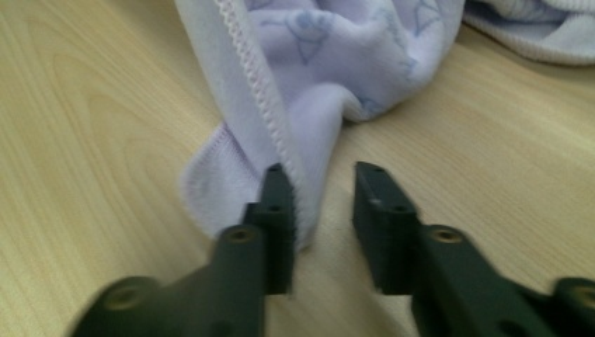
A string stretched from pixel x=351, y=106 to pixel x=292, y=30 would measure 39 mm.
Measured from the camera, the farther of pixel x=292, y=30 and pixel x=198, y=215 is pixel x=292, y=30.
Out of pixel x=351, y=106 and pixel x=184, y=121, the one further from the camera is pixel x=184, y=121.
The direct distance between pixel x=298, y=103 and pixel x=569, y=156 works out to 111 mm.
